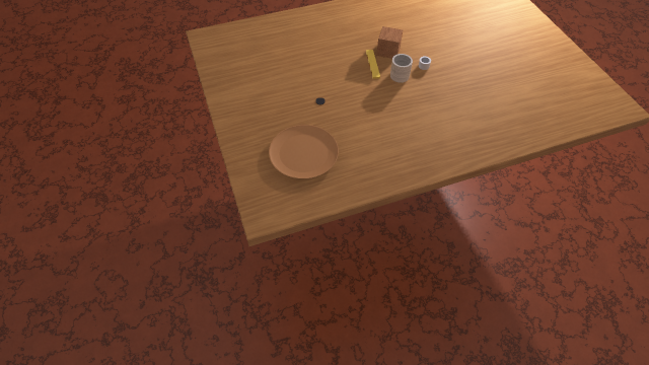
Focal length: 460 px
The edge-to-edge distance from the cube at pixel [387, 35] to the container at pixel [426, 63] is 6 centimetres.
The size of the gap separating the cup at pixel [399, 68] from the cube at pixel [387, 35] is 4 centimetres.
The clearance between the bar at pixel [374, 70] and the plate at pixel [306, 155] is 24 centimetres.
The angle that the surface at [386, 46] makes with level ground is 89 deg.
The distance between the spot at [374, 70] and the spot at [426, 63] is 14 centimetres.
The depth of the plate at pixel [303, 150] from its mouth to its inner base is 1 centimetre.
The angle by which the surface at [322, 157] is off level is 2 deg.
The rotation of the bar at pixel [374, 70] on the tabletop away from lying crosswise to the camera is 83 deg.
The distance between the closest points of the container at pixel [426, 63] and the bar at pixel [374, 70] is 12 centimetres.
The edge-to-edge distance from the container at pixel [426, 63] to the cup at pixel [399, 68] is 4 centimetres.
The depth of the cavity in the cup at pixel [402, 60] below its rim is 5 centimetres.
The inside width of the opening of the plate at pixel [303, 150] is 16 centimetres.
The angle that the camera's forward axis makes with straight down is 35 deg.
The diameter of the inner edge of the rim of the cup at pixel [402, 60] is 5 centimetres.
